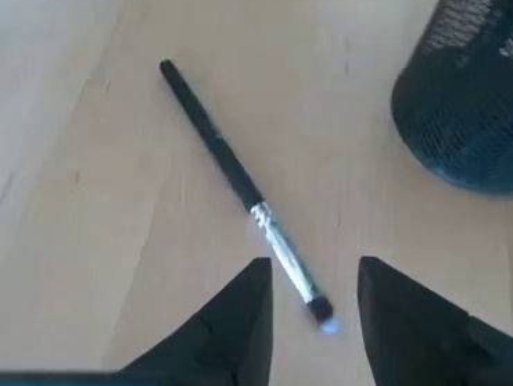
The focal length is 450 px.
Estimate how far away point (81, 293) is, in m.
0.158
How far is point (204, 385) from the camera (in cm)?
4.8
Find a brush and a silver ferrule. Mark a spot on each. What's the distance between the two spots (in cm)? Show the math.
Brush: pixel (243, 185), depth ≈ 17.8 cm
Silver ferrule: pixel (283, 247), depth ≈ 16.9 cm
Difference across the image ≈ 2.8 cm
Depth difference = 17.8 - 16.9 = 0.9 cm
Distance = √(difference across the image² + depth difference²) = √(2.8² + 0.9²) = 2.9 cm
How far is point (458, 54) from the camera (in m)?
0.160
